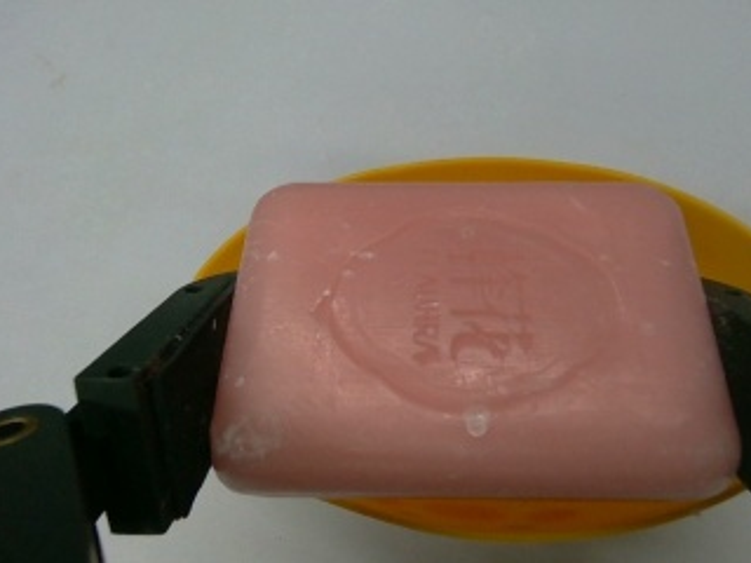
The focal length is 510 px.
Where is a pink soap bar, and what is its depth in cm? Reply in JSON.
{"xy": [472, 346], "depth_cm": 7.3}
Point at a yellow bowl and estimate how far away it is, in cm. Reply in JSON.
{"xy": [590, 519], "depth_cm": 9.2}
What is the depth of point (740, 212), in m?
0.156
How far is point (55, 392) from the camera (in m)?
0.176
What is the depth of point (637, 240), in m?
0.080
